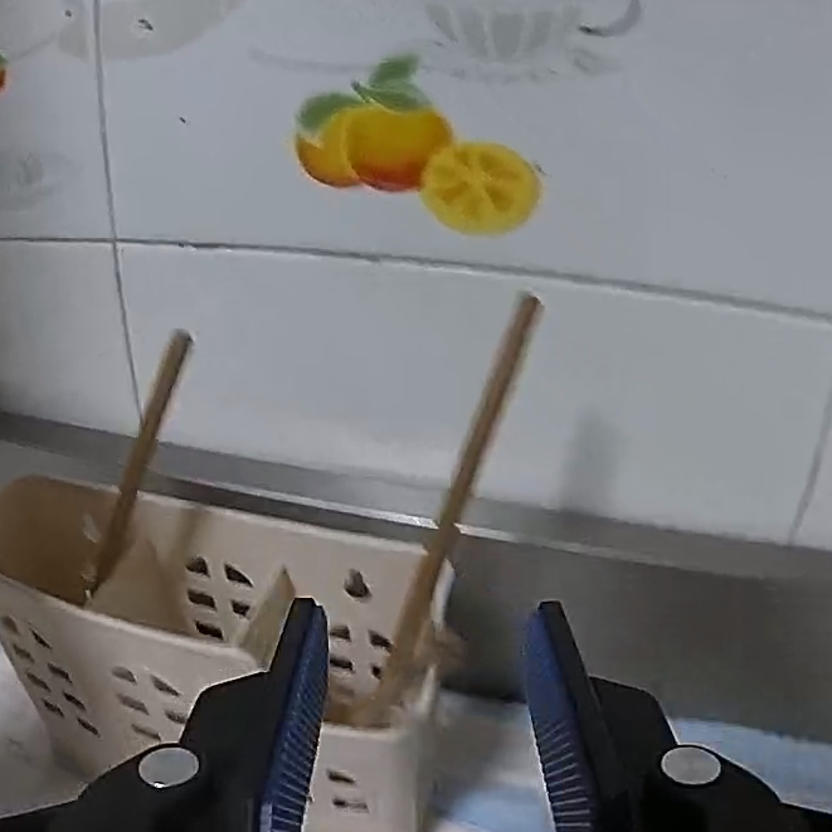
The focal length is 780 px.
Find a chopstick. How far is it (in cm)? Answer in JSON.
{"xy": [403, 661], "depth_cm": 26.6}
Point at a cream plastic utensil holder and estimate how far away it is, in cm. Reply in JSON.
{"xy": [193, 604], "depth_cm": 32.1}
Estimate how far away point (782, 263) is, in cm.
26.9
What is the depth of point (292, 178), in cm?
30.8
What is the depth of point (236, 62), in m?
0.29
